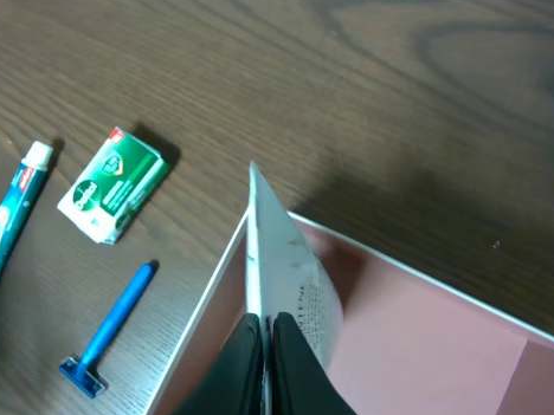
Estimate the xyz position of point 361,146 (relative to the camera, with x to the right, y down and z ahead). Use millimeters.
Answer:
(67, -49, 308)

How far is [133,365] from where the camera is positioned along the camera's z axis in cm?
31.0

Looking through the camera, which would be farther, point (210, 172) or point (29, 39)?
point (29, 39)

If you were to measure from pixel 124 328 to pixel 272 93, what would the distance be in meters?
0.235

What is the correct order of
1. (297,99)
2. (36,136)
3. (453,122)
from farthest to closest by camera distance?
(36,136), (297,99), (453,122)

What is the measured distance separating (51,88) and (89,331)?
0.243 m

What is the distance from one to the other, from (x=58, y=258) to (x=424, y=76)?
1.153 feet

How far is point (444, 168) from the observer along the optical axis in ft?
0.962

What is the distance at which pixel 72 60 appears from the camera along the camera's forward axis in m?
0.378

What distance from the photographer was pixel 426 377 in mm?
270

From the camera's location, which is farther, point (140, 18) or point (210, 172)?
point (140, 18)

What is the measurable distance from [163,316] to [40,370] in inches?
4.86

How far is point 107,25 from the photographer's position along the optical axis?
37.8 centimetres

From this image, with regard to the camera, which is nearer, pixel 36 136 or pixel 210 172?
pixel 210 172

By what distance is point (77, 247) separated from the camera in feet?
1.111

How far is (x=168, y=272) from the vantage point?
0.319 m

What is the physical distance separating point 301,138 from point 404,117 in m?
0.083

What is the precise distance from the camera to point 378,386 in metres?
0.275

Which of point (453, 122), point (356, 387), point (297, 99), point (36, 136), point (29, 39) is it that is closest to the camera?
point (356, 387)

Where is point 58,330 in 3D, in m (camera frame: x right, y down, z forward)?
(-0.191, 0.108, 0.327)

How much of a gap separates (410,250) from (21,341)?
340 mm

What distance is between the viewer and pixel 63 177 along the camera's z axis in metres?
0.355

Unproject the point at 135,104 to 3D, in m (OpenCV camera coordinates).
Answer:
(-0.133, -0.097, 0.354)
